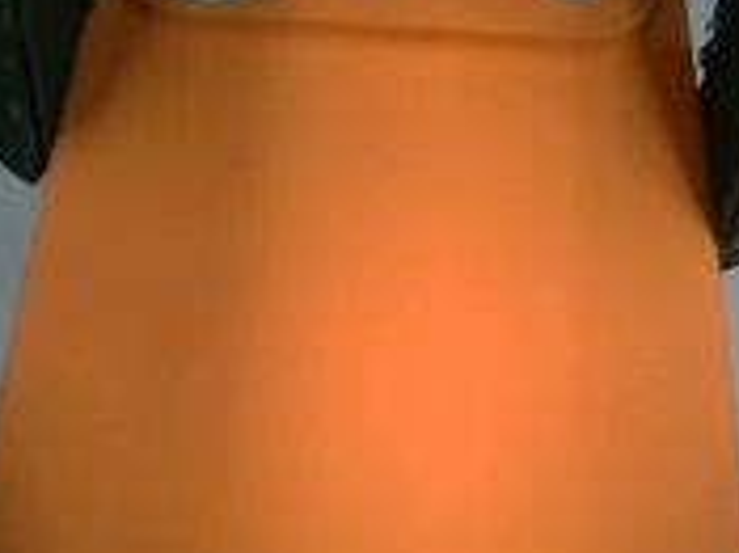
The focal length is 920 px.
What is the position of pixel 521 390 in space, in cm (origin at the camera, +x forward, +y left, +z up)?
(8.7, -1.4, -1.1)

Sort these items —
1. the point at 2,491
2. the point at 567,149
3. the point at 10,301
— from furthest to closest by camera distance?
the point at 10,301 → the point at 567,149 → the point at 2,491

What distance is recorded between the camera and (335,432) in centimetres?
8.4

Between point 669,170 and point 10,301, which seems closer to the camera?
point 669,170

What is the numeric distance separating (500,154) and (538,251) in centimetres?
1.2

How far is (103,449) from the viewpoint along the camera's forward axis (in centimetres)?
8.1

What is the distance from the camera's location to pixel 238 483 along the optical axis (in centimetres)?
8.1

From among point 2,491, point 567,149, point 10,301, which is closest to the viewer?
point 2,491

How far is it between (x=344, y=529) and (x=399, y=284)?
24 millimetres

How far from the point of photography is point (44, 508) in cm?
7.8

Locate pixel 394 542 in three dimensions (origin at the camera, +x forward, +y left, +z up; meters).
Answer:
(0.081, -0.002, -0.024)

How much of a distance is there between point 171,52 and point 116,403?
1.56 inches

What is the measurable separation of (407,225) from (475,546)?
0.03 meters

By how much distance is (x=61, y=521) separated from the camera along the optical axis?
0.08m

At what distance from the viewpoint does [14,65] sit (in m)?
0.09

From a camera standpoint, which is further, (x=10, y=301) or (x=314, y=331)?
(x=10, y=301)

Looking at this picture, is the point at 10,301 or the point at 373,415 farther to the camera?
the point at 10,301

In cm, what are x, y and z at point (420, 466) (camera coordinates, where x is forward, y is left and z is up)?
(8.4, -0.4, -1.7)

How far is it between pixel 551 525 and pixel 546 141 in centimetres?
4.0

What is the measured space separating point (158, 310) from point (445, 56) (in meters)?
0.04

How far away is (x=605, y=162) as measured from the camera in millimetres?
98

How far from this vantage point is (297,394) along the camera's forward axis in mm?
85

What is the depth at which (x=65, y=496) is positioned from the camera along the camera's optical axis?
0.08 metres
